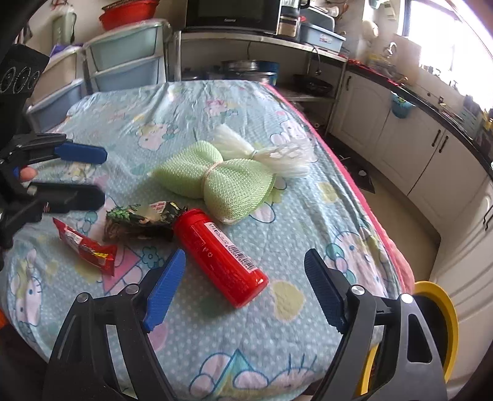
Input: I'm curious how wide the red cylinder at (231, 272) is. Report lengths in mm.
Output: Around 32 millimetres across.
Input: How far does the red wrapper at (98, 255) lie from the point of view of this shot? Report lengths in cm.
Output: Close to 13.1 centimetres.
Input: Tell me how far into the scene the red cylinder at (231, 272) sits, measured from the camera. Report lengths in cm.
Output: 12.8 centimetres, roughly.
